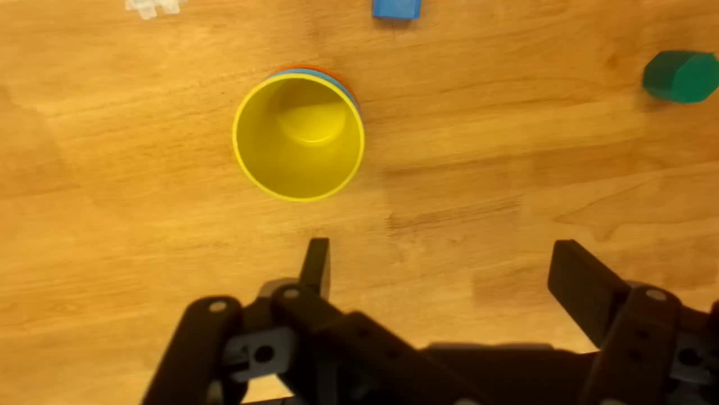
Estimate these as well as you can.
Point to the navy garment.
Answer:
I don't see any navy garment in this image.
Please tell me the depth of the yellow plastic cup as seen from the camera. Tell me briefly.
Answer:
The yellow plastic cup has a depth from the camera of 0.356 m.
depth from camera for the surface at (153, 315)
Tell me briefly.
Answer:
Measured from the camera, the surface at (153, 315) is 0.453 m away.
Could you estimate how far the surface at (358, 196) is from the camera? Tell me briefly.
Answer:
Along the camera's viewing axis, the surface at (358, 196) is 0.401 m out.
